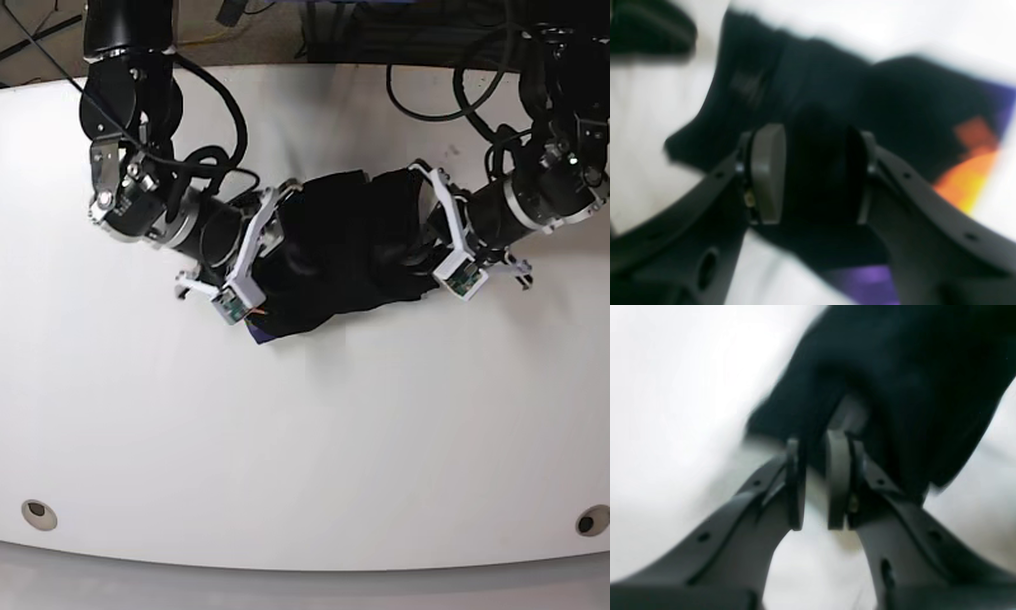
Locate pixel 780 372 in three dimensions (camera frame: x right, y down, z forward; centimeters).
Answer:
(-3.2, -8.4, 23.2)

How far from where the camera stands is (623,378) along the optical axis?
0.784ft

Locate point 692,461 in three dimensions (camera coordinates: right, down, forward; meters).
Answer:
(-0.110, 0.004, 0.215)

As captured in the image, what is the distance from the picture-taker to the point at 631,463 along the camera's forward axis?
220 mm

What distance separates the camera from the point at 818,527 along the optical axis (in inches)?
7.61

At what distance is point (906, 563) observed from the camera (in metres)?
0.06

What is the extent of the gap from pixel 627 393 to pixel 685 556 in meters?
0.25

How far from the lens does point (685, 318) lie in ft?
0.82

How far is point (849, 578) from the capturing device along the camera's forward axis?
18.4 cm

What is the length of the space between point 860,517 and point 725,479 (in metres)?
0.15

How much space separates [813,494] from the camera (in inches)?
7.62

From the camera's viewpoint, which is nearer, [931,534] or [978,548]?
[931,534]

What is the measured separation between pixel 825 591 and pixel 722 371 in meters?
0.23

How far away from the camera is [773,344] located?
240mm

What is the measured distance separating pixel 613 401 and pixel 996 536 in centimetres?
38.3

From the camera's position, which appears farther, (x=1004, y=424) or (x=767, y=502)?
(x=1004, y=424)

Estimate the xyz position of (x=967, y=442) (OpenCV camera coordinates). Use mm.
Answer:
(138, -13, 199)

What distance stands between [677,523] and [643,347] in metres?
0.19

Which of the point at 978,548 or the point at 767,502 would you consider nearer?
the point at 767,502

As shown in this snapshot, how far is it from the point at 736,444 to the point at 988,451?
0.23 meters

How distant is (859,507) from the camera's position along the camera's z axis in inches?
3.66
